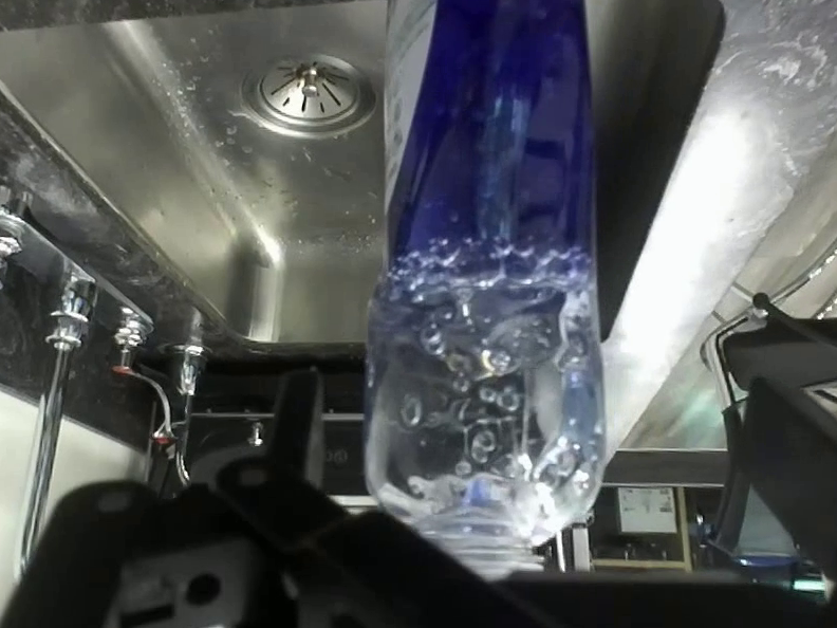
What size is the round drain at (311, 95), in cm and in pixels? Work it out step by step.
Actual size ~ 10.9 cm
Edge pixels: (248, 104), (369, 88)
Size in pixels = sqrt((369 - 248)**2 + (104 - 88)**2) = 122 px
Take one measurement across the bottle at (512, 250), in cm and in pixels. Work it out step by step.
Actual size ~ 5.5 cm
Edge pixels: (387, 250), (593, 250)
Size in pixels = 593 - 387 = 206 px
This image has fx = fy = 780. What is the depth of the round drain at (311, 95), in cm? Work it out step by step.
Distance from the camera = focal length * actual size / size in pixels = 780 * 10.9 / 122 = 69.7 cm
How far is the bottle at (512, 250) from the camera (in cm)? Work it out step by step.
Distance from the camera = focal length * actual size / size in pixels = 780 * 5.5 / 206 = 20.8 cm
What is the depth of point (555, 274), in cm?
20.2
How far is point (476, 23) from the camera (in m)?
0.22
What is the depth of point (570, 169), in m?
0.21
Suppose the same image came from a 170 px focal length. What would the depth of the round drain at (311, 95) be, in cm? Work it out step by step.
Distance from the camera = focal length * actual size / size in pixels = 170 * 10.9 / 122 = 15.2 cm
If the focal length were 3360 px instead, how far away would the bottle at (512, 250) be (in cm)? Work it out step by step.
Distance from the camera = focal length * actual size / size in pixels = 3360 * 5.5 / 206 = 89.7 cm
